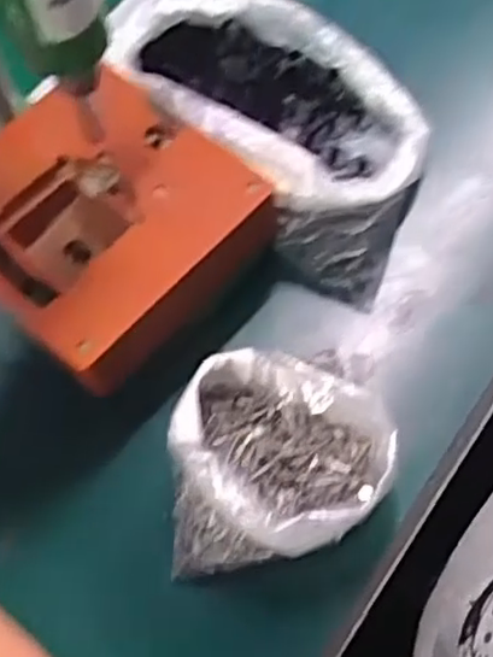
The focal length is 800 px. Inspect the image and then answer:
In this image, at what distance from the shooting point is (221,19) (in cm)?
55.6

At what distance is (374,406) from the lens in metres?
0.417

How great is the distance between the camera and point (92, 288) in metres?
0.441

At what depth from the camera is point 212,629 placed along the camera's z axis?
442mm

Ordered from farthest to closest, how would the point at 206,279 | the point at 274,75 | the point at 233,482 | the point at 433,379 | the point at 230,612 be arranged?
1. the point at 433,379
2. the point at 274,75
3. the point at 206,279
4. the point at 230,612
5. the point at 233,482

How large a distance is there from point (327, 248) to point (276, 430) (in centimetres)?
12.3

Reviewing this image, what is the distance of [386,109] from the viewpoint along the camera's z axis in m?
0.547

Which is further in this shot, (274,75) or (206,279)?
(274,75)

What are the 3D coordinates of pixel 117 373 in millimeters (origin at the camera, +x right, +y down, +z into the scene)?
(-76, 27, 481)

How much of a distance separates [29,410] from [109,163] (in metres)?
0.153

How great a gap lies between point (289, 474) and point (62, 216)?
206mm

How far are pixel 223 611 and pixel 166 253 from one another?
0.203m

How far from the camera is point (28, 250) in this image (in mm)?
481

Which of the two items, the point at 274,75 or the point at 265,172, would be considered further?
the point at 274,75

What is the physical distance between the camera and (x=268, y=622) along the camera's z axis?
0.444m

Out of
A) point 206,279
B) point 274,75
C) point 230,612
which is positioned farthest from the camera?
point 274,75

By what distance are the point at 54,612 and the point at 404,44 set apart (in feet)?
1.691

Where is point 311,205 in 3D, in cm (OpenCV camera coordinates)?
(3.9, -7.2, 48.3)

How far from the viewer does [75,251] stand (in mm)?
494

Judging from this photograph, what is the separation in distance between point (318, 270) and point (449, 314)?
25.4cm

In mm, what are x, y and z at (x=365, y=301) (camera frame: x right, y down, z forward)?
(75, -16, 502)

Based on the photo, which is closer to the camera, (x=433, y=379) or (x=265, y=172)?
(x=265, y=172)

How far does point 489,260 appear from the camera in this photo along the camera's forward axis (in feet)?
2.280
